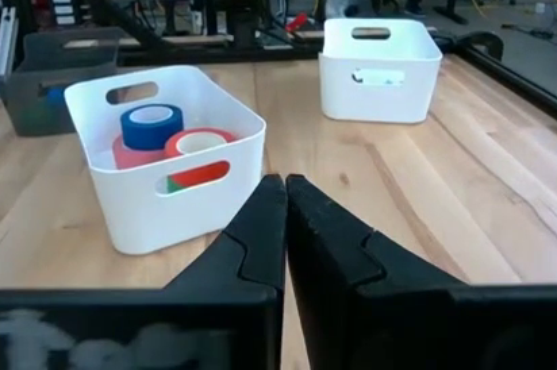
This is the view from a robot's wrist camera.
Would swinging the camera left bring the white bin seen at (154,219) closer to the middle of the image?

yes

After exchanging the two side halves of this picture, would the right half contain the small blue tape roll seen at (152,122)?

yes

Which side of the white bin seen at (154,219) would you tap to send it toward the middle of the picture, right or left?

left

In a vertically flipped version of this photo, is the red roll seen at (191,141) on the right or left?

left

